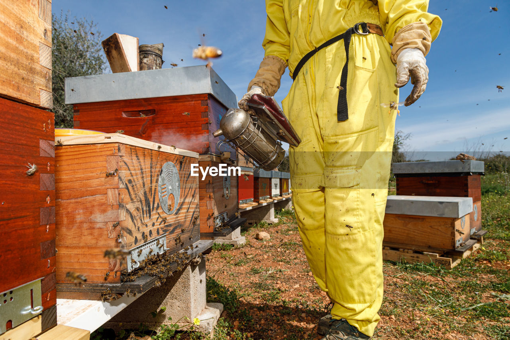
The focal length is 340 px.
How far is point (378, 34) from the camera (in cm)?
106.7
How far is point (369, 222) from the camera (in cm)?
98.3
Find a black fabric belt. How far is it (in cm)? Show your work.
Pixel: (344, 70)
Edges: (337, 118), (358, 22)
Size in the image = √((358 - 337)² + (118 - 22)²) = 98 px
Actual size ≈ 29.8 cm
Depth = focal length · actual size / size in the image = 340 · 29.8 / 98 = 103.4 cm
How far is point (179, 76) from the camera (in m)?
1.438
